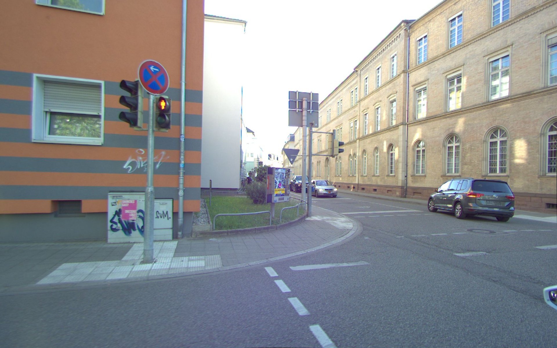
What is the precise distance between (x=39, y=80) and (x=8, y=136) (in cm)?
133

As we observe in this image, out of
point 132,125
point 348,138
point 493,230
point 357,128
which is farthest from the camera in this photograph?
point 348,138

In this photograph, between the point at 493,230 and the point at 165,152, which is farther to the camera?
the point at 493,230

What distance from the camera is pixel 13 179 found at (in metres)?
5.84

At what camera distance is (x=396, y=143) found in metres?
24.4

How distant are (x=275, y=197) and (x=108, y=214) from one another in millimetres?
4383

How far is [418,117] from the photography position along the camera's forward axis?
872 inches

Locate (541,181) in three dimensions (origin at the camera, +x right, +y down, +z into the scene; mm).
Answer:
(13097, 288, 14343)

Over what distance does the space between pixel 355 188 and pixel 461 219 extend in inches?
874

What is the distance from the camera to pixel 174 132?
6.70 metres

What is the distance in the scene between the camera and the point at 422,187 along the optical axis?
71.1 ft

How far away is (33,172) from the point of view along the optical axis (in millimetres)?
5948

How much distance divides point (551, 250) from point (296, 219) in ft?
20.9

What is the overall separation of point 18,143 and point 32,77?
1372 mm

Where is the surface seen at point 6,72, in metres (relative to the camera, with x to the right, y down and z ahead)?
(-5.60, -2.03, 5.83)

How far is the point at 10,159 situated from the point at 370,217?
35.0 feet

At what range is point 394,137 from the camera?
24733 mm

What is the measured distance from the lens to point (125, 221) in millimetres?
6303

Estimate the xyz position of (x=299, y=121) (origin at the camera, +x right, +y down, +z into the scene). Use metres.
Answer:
(0.87, -2.49, 13.47)

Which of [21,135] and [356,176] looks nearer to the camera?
[21,135]

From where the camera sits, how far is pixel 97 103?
20.7 feet

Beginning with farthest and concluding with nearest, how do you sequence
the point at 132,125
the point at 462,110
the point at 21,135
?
1. the point at 462,110
2. the point at 21,135
3. the point at 132,125
